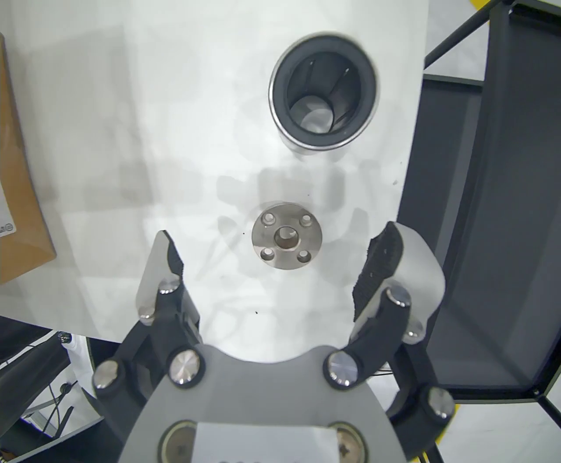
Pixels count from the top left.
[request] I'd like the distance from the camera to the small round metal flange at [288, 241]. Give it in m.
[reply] 0.181 m, roughly.
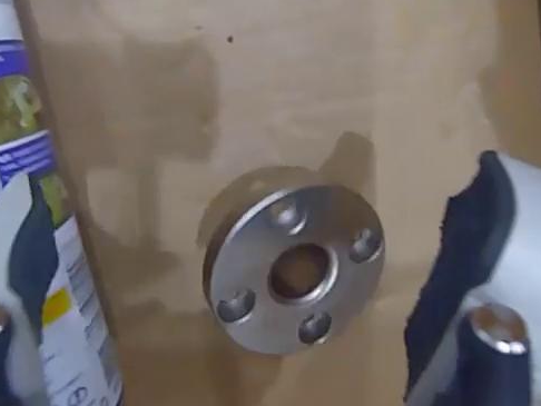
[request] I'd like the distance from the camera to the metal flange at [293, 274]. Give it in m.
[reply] 0.160 m, roughly.
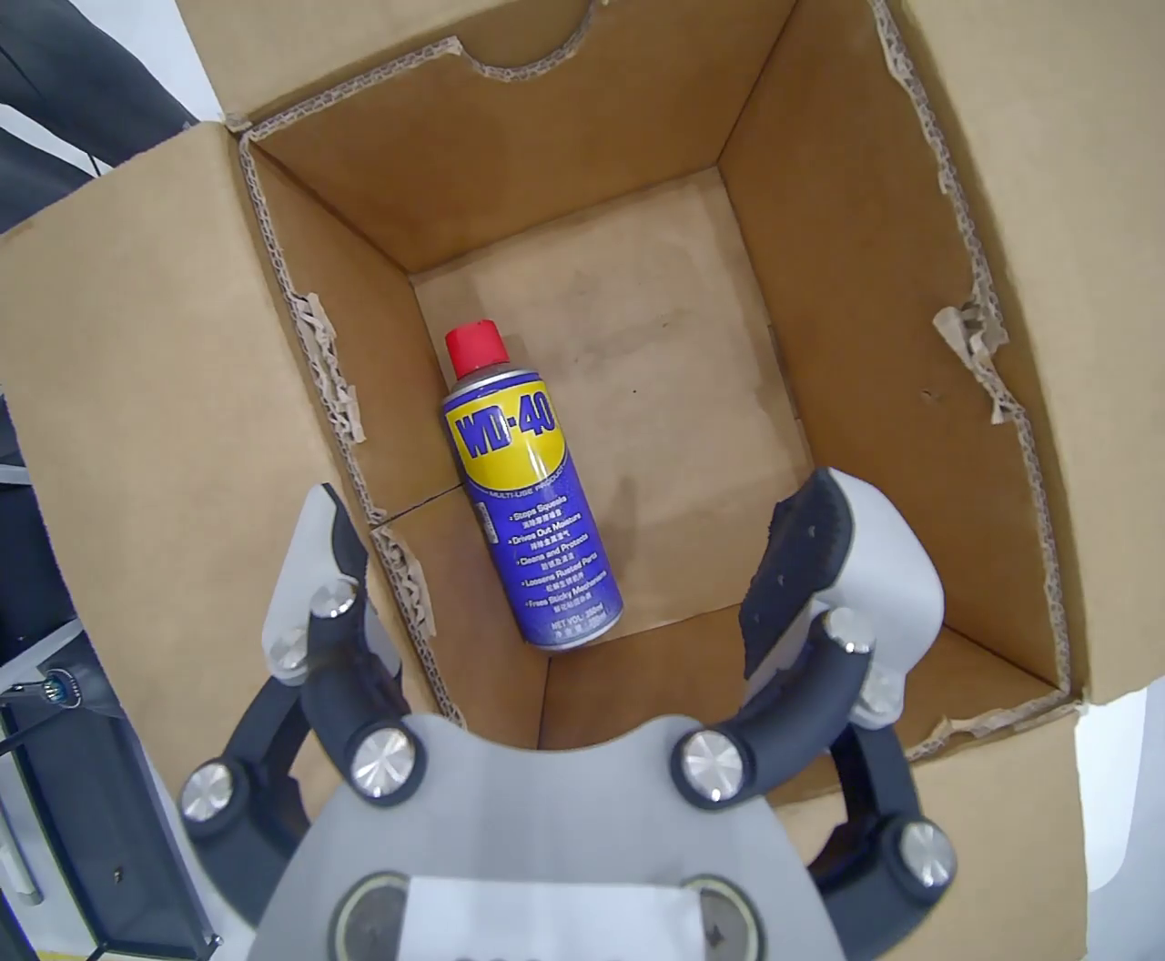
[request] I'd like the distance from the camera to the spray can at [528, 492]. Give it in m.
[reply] 0.239 m, roughly.
